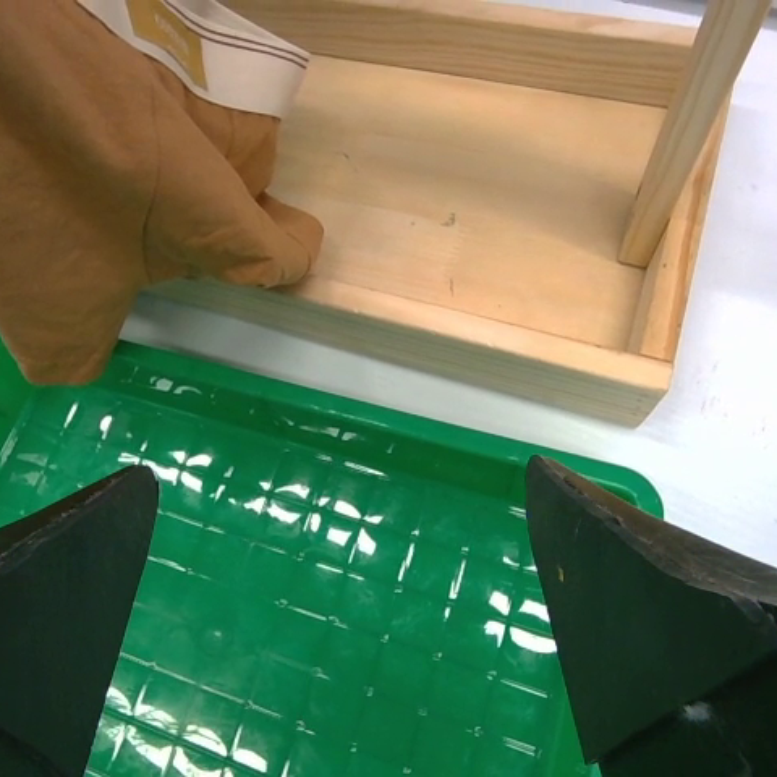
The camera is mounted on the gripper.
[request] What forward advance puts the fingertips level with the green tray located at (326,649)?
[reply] 1.0 in
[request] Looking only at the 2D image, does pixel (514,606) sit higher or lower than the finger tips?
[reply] lower
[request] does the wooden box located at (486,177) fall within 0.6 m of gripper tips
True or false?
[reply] true
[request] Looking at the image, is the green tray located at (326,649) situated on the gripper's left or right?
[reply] left
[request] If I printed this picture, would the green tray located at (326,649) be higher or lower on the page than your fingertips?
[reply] lower
